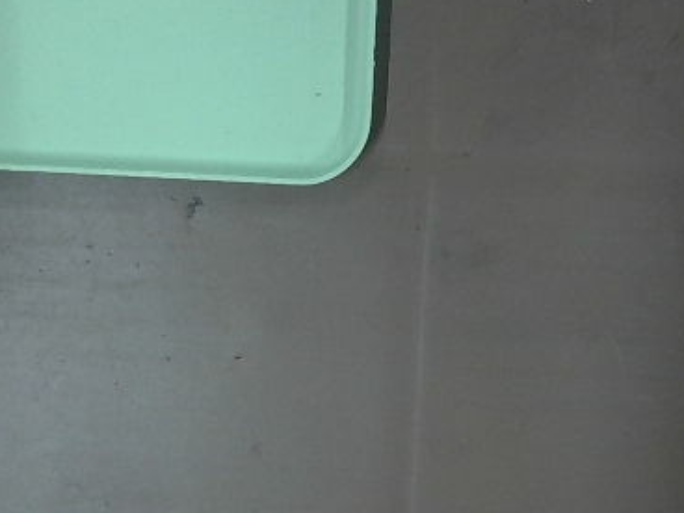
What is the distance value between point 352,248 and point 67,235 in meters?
0.147

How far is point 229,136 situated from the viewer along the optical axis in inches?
17.51

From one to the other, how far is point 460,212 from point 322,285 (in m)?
0.081

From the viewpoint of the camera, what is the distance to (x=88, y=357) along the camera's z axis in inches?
18.31

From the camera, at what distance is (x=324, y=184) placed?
17.59 inches

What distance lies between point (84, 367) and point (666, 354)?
31.2 cm

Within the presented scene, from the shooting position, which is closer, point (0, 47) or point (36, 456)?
point (0, 47)

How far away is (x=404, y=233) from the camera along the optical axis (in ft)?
1.474

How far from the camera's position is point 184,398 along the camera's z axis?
467mm

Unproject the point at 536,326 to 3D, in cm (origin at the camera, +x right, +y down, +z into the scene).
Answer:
(10.3, 3.7, 45.4)

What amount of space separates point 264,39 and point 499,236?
15.4 centimetres

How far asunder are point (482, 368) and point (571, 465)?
75 mm

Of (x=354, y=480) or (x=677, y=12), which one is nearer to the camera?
(x=677, y=12)

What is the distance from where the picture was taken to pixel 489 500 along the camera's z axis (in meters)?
0.469

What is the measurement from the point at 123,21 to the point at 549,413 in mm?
298

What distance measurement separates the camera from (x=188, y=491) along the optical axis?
1.557 feet

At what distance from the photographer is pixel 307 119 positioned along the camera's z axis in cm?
44.2

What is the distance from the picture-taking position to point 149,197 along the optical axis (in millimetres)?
451

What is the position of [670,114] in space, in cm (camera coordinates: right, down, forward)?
(16.6, -7.2, 43.5)

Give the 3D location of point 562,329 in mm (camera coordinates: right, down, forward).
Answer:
(117, 39, 453)
